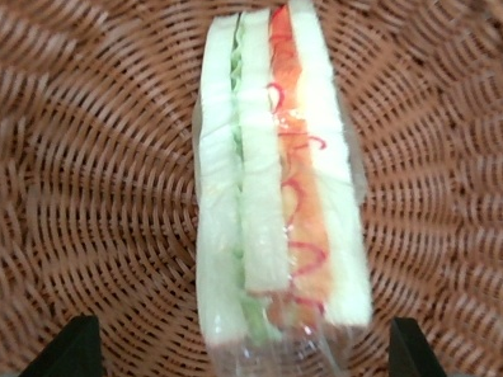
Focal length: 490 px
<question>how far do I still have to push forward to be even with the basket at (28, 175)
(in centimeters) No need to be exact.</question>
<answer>roughly 8 cm</answer>
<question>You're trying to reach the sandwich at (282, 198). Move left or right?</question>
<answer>right</answer>
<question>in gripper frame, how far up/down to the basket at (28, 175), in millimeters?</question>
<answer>36 mm up</answer>
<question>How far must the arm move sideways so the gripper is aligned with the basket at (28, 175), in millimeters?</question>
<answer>110 mm left</answer>
